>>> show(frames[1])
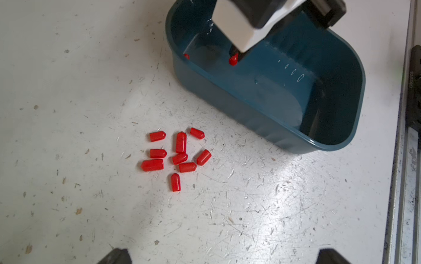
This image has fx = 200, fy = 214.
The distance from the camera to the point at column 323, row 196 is 26.1 cm.
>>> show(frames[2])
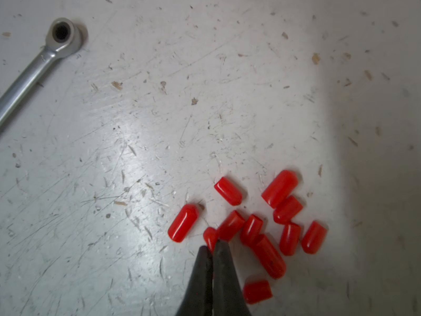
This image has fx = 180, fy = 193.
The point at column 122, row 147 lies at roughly 11.7 cm from the camera.
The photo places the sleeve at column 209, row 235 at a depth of 11.2 cm.
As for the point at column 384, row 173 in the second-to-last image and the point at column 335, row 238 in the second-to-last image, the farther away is the point at column 384, row 173 in the second-to-last image.
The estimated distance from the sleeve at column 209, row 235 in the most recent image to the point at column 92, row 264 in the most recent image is 8.3 cm.
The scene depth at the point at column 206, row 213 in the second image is 11.5 cm.
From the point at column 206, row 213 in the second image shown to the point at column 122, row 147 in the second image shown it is 6.9 cm.
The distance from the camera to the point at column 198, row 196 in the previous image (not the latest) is 22.8 cm.
